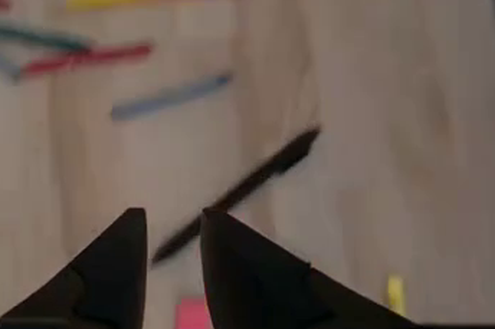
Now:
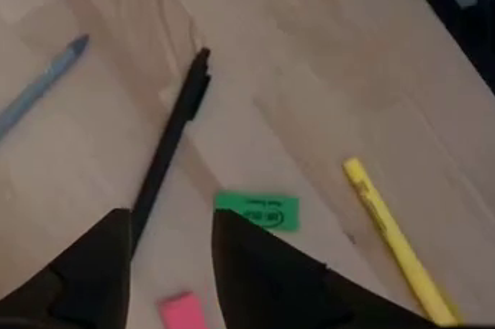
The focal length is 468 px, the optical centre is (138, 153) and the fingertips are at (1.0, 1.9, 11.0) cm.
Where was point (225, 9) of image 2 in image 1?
[350, 108]
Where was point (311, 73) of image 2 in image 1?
[397, 192]
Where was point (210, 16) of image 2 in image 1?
[336, 109]
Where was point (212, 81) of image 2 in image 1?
[309, 155]
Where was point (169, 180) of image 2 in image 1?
[236, 211]
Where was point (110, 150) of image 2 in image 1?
[204, 165]
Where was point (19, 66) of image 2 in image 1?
[173, 71]
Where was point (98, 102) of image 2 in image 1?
[214, 127]
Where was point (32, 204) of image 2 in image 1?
[129, 175]
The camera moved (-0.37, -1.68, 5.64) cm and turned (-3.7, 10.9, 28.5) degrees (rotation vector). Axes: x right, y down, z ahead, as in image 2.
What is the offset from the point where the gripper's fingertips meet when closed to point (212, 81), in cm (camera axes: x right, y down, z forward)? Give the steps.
Same point in image 1: (309, 155)
Lens distortion: small, but there's too little parallax to triangulate reliably
Depth ≈ 27.7 cm
Right of the camera = (x - centre x) * depth / focal length = (212 - 138) * 27.7 / 468 = 4.4 cm
Down from the camera = (y - centre y) * depth / focal length = (81 - 153) * 27.7 / 468 = -4.3 cm
Offset = (right, down, depth) - fingertips = (4.4, -4.3, 27.7) - (1.0, 1.9, 11.0) = (3.4, -6.2, 16.7) cm
Between the fingers? no
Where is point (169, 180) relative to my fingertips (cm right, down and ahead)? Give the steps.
Same point in image 1: (236, 211)
Lens distortion: small
Without the rotation = (236, 211) rotated by (3.7, -10.9, -28.5) degrees = (157, 150)
Parallax in y = 150 - 180 = -30 px
Pixels from centre = 150 - 153 = -3 px
Depth = (focal length * move down - pixels from centre * move ahead) / parallax = (468 * (-1.68) - (-3) * 5.64) / (-30) = (-786.24 - (-16.92)) / (-30) = -769.32 / (-30) = 25.6 cm
Right of the camera = (x - centre x) * depth / focal length = (169 - 138) * 25.6 / 468 = 1.7 cm
Down from the camera = (y - centre y) * depth / focal length = (180 - 153) * 25.6 / 468 = 1.5 cm
Offset = (right, down, depth) - fingertips = (1.7, 1.5, 25.6) - (1.0, 1.9, 11.0) = (0.7, -0.4, 14.6) cm
Between the fingers? no
